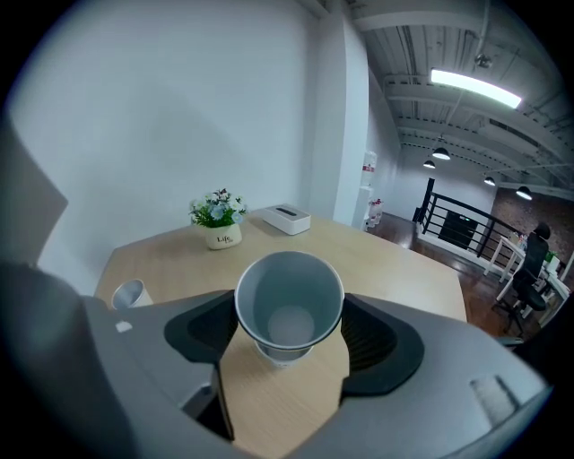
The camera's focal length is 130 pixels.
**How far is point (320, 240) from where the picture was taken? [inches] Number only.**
19.8

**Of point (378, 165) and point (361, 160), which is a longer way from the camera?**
point (378, 165)

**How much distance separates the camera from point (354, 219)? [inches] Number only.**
62.6

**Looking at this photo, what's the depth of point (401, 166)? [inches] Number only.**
133.7

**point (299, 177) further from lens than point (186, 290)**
yes

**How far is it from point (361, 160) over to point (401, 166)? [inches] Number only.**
157.0

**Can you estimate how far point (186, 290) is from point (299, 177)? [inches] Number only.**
37.2

